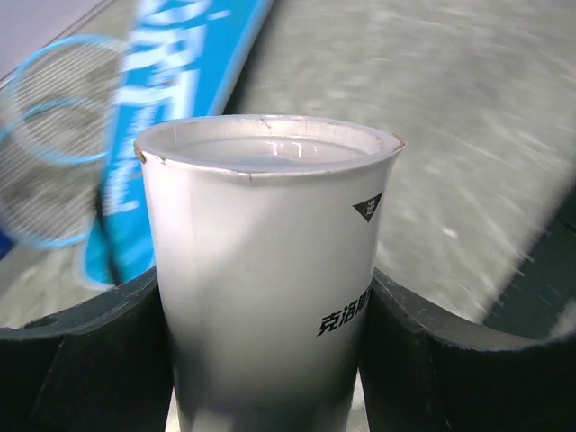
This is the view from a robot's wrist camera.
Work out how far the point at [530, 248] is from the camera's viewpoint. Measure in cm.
About 38.3cm

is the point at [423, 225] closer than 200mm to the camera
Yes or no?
No

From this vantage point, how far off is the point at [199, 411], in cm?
About 9.5cm

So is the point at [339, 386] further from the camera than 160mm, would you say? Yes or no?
No

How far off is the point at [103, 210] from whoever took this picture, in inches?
About 15.8in

